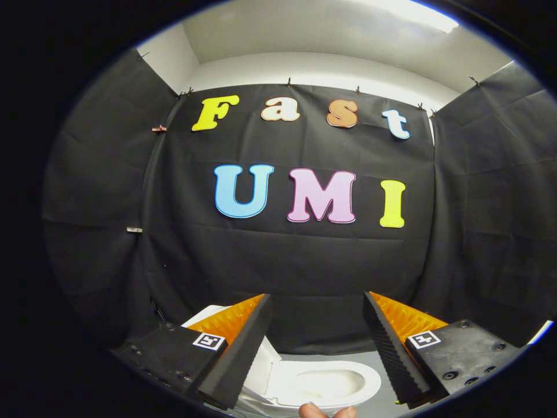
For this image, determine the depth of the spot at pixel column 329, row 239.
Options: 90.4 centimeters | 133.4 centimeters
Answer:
90.4 centimeters
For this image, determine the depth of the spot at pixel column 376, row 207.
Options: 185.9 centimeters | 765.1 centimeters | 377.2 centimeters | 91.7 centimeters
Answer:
91.7 centimeters
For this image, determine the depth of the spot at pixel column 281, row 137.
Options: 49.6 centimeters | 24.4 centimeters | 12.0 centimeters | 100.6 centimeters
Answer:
100.6 centimeters
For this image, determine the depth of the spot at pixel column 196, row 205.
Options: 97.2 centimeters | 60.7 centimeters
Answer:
97.2 centimeters
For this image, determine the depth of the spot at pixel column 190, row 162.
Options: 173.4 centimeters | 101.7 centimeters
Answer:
101.7 centimeters
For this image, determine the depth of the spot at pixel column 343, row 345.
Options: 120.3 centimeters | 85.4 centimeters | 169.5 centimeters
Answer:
85.4 centimeters
